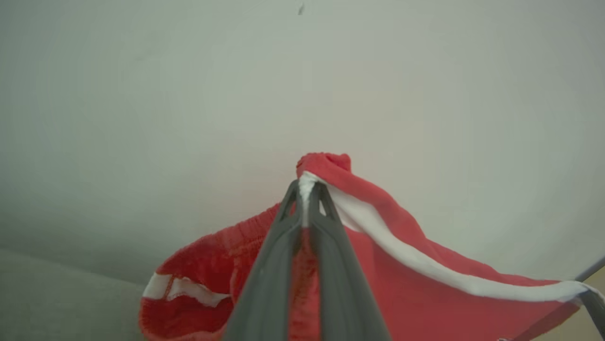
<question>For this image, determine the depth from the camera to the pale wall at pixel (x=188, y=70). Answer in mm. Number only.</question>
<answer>222</answer>
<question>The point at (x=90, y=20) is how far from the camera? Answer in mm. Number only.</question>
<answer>185</answer>
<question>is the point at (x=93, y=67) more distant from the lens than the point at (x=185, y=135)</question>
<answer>no</answer>
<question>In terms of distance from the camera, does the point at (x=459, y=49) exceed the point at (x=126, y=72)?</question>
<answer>yes</answer>
